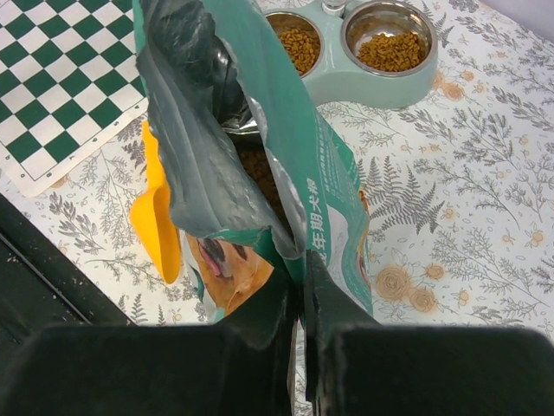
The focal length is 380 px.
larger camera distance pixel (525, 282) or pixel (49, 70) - Pixel (49, 70)
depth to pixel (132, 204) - 0.457 meters
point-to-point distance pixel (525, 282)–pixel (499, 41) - 0.377 meters
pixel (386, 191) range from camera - 0.493 meters
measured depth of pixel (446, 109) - 0.528 meters
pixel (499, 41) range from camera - 0.562 meters
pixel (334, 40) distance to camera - 0.511 meters
